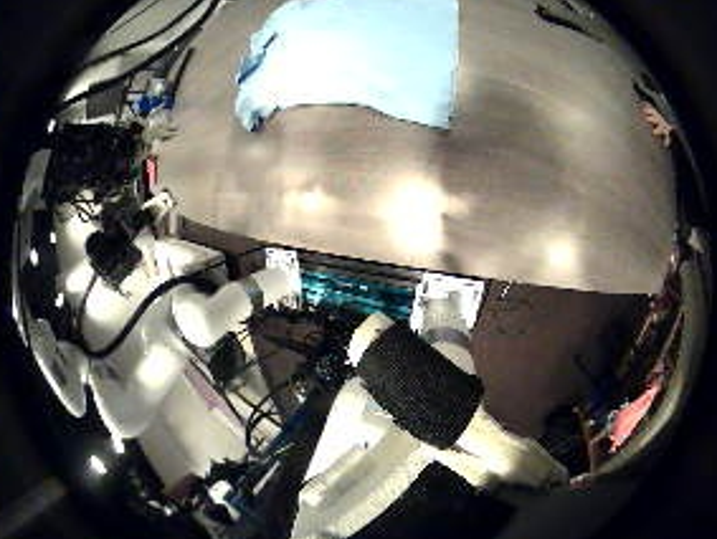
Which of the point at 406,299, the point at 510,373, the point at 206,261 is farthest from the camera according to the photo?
the point at 206,261

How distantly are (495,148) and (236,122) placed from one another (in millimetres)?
580

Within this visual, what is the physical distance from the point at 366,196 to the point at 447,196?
0.429 ft

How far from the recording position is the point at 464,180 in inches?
9.48

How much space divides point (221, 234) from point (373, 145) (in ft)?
6.844

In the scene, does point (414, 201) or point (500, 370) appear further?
point (500, 370)

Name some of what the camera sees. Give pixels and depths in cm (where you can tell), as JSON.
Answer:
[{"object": "garment", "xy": [355, 51]}, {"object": "wooden counter", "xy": [469, 185], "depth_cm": 24.0}]

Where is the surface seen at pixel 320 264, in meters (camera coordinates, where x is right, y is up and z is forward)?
(-0.102, 0.014, 0.509)

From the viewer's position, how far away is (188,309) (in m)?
0.293

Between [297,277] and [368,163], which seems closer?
[368,163]

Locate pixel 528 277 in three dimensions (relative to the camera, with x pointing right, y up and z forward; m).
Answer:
(0.269, -0.013, 0.239)

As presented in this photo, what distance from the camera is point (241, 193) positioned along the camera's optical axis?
1.397 feet

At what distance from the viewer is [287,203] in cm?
38.0

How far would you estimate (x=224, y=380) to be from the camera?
51.19 inches

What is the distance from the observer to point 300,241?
0.397 meters

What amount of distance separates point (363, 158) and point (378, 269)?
0.811 ft

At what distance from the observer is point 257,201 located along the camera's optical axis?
41.3 centimetres

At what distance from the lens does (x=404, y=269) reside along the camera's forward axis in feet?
1.384
